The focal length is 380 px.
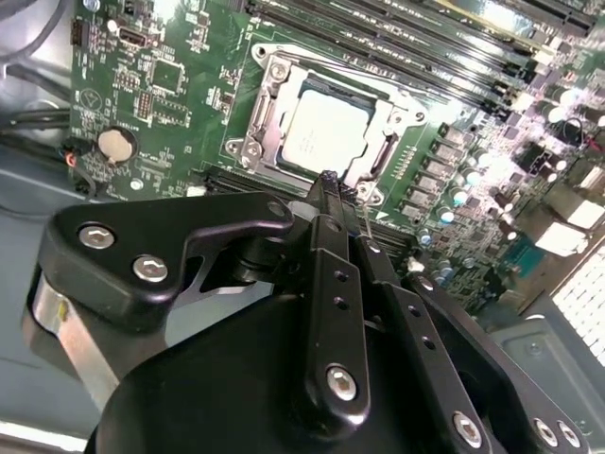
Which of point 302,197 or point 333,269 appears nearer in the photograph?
point 333,269

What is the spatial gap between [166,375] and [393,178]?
7.71 inches

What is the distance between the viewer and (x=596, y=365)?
18.7 centimetres

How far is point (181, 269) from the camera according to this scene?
7.5 centimetres

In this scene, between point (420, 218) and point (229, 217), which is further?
point (420, 218)

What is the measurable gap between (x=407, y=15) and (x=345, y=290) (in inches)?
6.20

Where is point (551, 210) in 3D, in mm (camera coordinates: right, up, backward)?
(149, 9, -221)

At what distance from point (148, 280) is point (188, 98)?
16.8 cm

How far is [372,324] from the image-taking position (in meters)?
0.09

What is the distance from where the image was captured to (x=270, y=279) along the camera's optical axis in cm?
11.2

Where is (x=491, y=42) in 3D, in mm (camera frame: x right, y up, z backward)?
(96, 92, -187)

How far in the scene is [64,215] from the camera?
0.07 m

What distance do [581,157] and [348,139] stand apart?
0.452ft

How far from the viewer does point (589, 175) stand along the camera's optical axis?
0.21 meters

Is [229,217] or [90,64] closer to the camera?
[229,217]

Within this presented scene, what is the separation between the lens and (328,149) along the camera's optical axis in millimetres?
214

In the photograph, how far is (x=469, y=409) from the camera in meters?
0.07

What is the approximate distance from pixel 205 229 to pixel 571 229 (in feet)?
0.70

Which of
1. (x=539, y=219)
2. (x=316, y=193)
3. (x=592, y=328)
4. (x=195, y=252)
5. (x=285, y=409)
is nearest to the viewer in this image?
(x=285, y=409)

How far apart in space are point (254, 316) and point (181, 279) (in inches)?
0.66

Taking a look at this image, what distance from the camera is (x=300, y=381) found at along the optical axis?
2.46 inches

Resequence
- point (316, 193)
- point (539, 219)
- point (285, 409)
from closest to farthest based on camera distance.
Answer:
point (285, 409), point (316, 193), point (539, 219)

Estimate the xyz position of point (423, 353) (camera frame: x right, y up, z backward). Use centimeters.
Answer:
(2.6, -2.7, -7.8)
